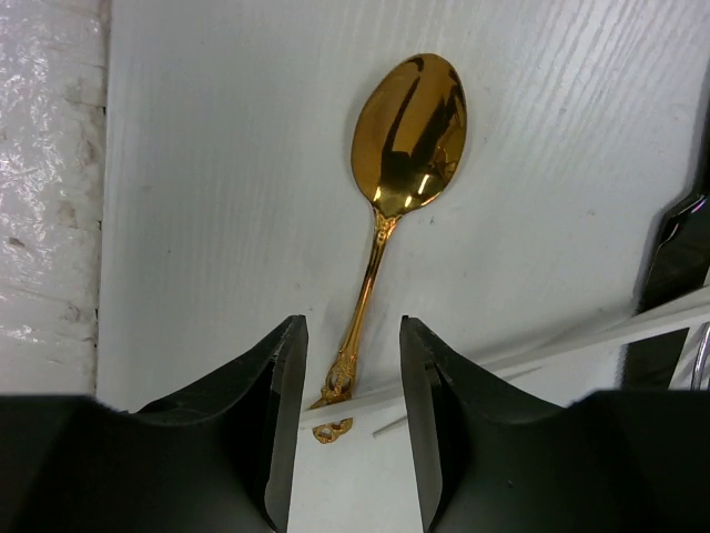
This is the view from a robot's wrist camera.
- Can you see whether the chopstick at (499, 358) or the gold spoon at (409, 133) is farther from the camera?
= chopstick
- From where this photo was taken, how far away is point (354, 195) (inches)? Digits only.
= 6.0
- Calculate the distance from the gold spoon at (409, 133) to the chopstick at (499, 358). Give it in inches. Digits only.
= 3.9
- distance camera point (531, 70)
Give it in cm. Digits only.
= 13.3
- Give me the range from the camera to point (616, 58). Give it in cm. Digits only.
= 12.9
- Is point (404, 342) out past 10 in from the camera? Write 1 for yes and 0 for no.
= 0
